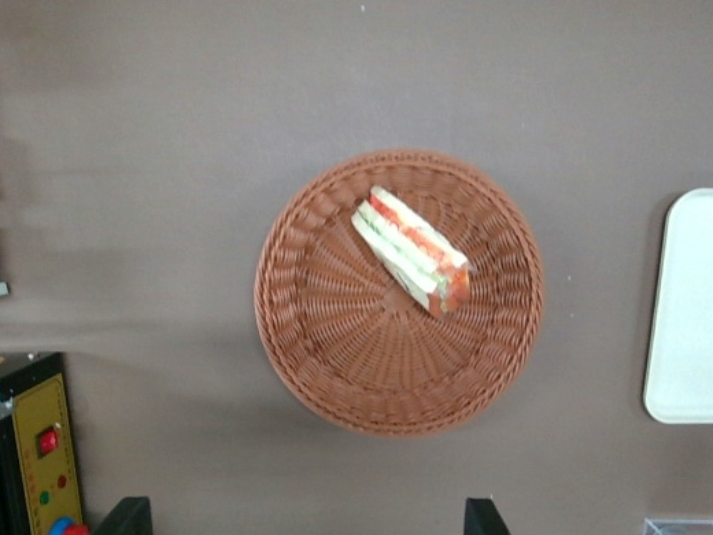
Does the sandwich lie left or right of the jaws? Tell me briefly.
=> Measured against the claw, the sandwich lies right.
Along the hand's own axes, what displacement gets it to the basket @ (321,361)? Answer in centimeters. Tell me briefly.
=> Go 1.9 centimetres left, 4.6 centimetres down and 42.2 centimetres forward.
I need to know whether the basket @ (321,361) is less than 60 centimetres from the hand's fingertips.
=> yes
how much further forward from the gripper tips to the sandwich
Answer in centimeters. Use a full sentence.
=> The axial distance from the jaws to the sandwich is 34.4 centimetres.
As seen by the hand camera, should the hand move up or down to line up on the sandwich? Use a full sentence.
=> In the wrist camera image, pointing straight at the sandwich requires the gripper to move up.
